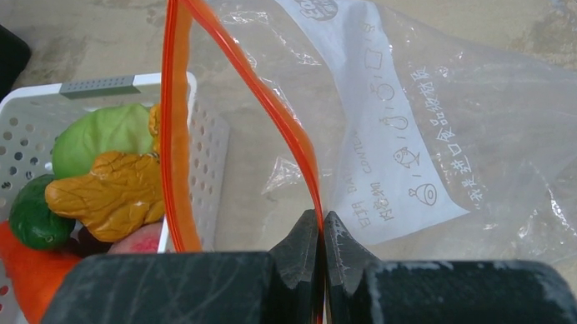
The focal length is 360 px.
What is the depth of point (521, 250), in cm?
27.3
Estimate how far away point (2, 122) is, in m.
0.335
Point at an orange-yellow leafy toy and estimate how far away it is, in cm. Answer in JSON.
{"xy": [110, 198], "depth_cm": 26.3}
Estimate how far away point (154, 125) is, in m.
0.293
